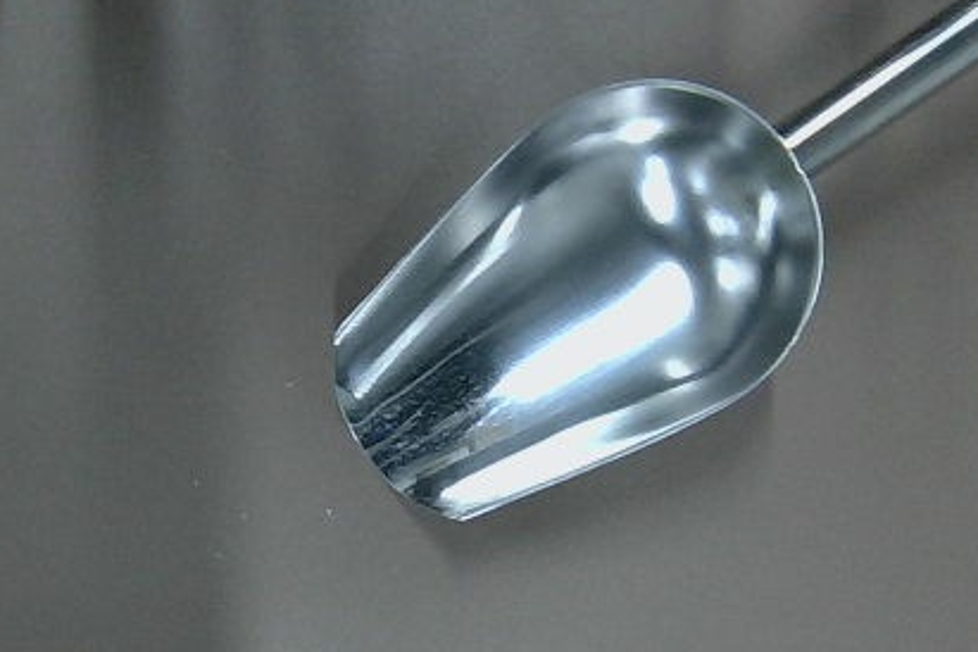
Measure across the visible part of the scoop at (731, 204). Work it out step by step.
Physical size ≈ 8.1 cm
Endpoints: (639, 81), (811, 310)
Size in pixels = √((811 - 639)² + (310 - 81)²) = 286 px
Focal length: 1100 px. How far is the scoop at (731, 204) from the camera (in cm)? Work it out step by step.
Distance = focal length · physical size / size in pixels = 1100 · 8.1 / 286 = 31.2 cm
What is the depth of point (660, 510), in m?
0.352
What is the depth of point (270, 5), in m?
0.350
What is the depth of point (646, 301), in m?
0.326
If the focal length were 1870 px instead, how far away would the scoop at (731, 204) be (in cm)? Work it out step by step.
Distance = focal length · physical size / size in pixels = 1870 · 8.1 / 286 = 53.0 cm
